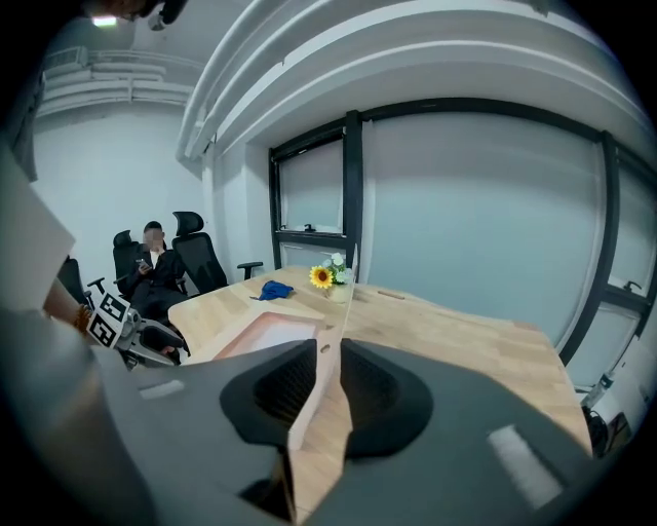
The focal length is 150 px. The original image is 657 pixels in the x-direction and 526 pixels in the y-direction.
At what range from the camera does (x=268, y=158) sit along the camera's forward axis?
127.4 centimetres

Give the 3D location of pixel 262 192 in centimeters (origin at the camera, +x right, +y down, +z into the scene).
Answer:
(-63.9, -67.1, 133.2)

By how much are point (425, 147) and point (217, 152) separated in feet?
6.664

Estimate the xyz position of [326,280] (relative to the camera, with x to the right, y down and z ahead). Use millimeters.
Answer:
(-9, 66, 566)

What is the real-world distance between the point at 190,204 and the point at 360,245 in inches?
82.94

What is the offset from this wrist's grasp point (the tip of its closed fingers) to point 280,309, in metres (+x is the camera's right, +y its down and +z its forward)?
(-0.140, 0.088, 0.339)

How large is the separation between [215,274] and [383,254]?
1.287 m

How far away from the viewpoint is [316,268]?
0.578m

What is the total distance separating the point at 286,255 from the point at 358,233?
87.7cm

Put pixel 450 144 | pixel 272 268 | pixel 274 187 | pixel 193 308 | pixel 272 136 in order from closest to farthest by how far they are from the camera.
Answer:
pixel 193 308
pixel 450 144
pixel 272 136
pixel 274 187
pixel 272 268

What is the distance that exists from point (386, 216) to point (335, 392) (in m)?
0.939

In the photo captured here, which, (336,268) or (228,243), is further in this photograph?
(228,243)

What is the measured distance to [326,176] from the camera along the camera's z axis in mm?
1065

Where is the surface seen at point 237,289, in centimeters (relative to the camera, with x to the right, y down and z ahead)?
(-45.1, 12.9, 69.1)

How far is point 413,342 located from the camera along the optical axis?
36.6cm

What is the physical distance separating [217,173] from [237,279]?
1.309 meters

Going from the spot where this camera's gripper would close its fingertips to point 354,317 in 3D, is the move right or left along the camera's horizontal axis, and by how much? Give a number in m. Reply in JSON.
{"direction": "right", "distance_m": 0.090}

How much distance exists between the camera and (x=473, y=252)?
26.09 inches

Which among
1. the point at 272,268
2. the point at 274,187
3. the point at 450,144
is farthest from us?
the point at 272,268

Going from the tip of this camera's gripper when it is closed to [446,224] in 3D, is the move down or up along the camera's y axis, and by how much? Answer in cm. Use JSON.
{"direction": "up", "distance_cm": 26.7}

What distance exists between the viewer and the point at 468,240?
669 mm

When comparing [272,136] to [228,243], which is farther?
[228,243]

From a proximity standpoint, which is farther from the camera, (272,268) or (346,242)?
(272,268)

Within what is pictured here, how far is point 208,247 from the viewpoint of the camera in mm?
1100

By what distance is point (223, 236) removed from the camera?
167.5cm

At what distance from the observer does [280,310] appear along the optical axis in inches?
17.35

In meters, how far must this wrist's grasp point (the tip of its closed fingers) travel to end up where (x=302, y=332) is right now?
0.331
